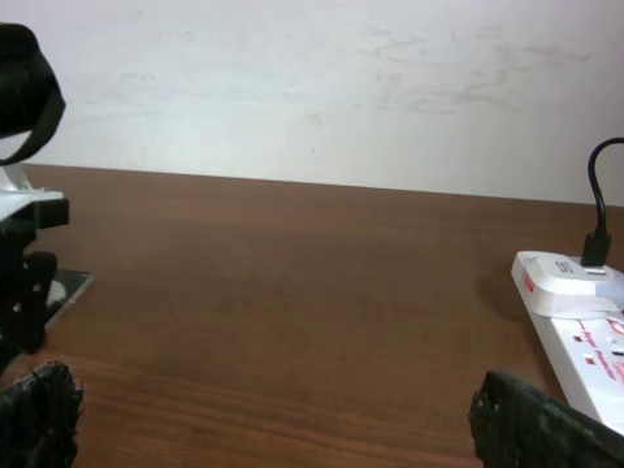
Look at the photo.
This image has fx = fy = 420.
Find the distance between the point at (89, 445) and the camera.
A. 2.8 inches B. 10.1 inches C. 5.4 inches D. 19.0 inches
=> B
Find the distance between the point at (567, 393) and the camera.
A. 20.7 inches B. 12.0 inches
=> B
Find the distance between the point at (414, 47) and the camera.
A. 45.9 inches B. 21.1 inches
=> B
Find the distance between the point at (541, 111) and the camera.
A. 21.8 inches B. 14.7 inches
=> A
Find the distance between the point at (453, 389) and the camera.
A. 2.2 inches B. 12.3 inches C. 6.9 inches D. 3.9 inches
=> B
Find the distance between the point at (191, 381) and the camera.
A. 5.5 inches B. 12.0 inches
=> B
